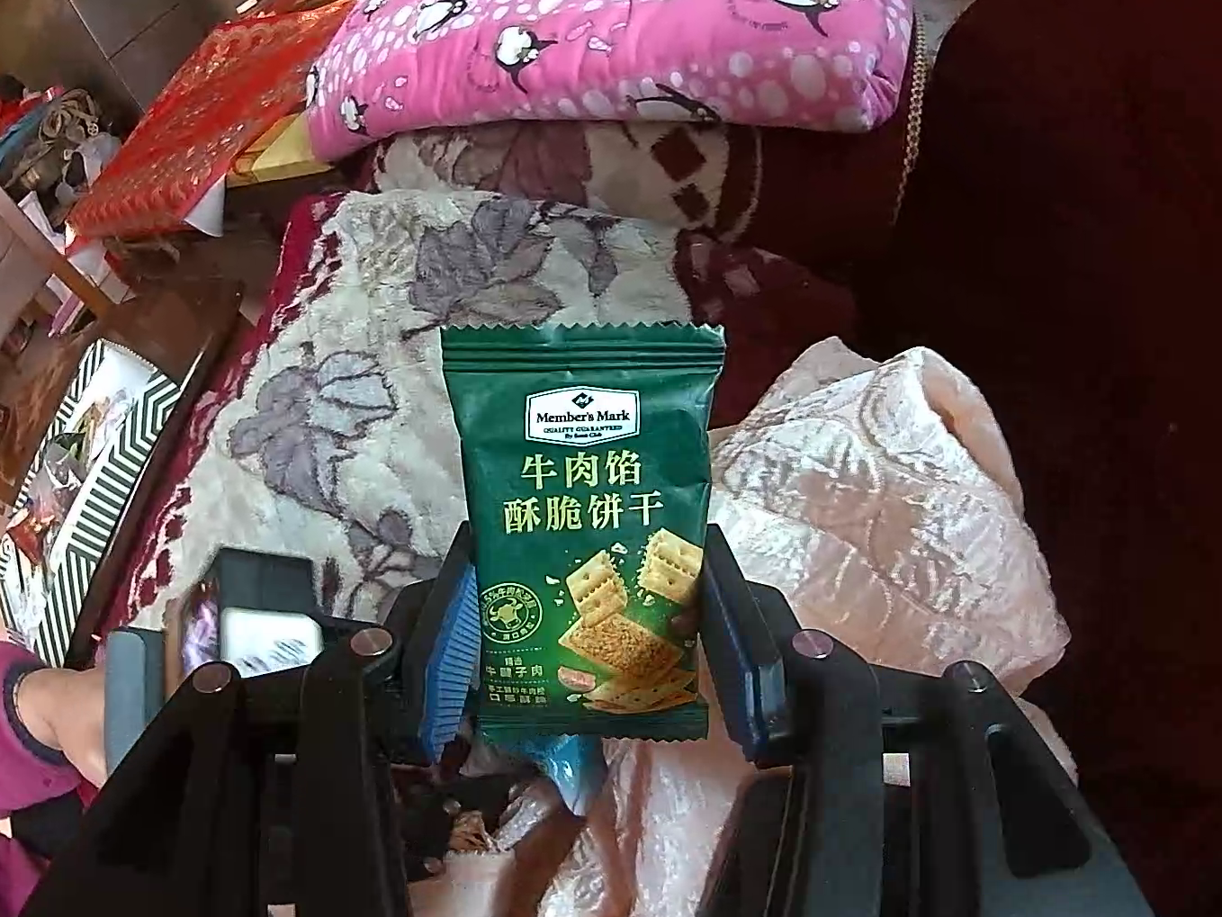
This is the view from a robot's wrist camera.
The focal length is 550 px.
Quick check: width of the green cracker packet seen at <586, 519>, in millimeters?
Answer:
45 mm
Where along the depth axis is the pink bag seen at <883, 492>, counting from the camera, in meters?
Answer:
0.118 m
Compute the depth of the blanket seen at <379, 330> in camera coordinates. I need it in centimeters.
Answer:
37.9 cm
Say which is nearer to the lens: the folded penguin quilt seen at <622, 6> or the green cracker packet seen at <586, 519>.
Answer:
the green cracker packet
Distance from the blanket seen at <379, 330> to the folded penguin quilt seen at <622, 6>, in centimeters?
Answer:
28.2 cm
